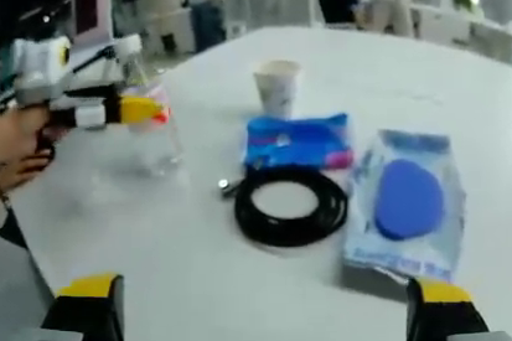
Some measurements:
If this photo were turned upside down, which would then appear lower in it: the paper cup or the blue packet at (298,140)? the paper cup
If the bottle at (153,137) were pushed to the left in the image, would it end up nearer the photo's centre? no
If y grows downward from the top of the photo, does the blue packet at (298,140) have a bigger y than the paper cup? yes
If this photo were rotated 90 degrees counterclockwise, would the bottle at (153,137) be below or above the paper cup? below
